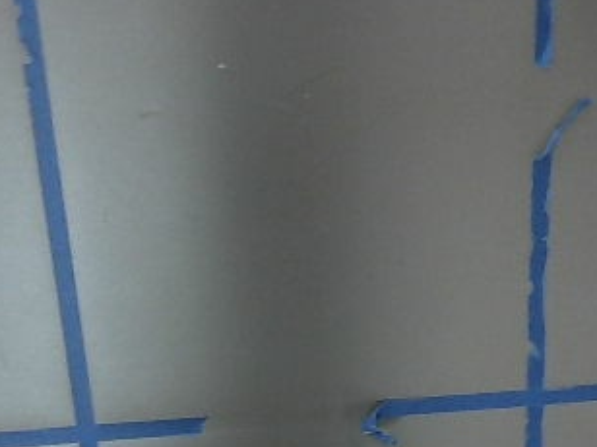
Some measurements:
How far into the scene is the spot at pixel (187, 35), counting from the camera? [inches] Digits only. 17.3
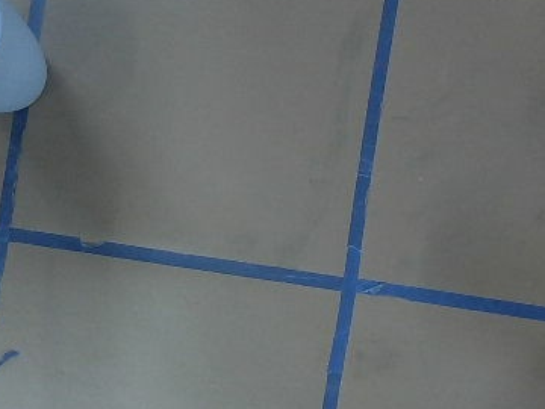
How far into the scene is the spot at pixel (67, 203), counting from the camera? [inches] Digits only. 19.6
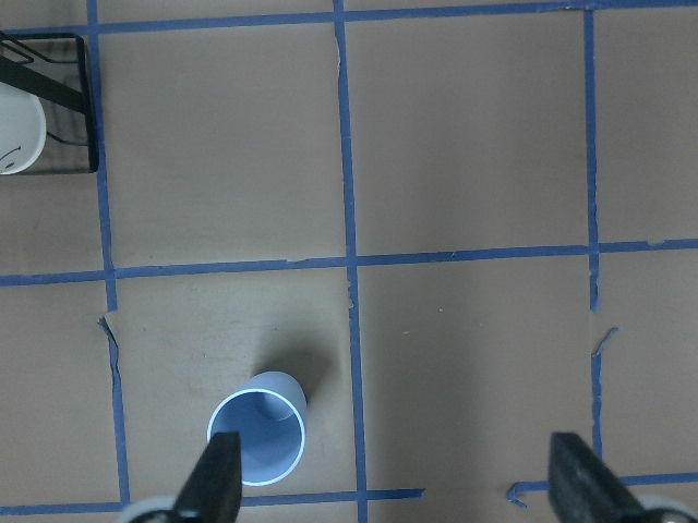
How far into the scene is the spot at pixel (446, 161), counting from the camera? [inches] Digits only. 19.5
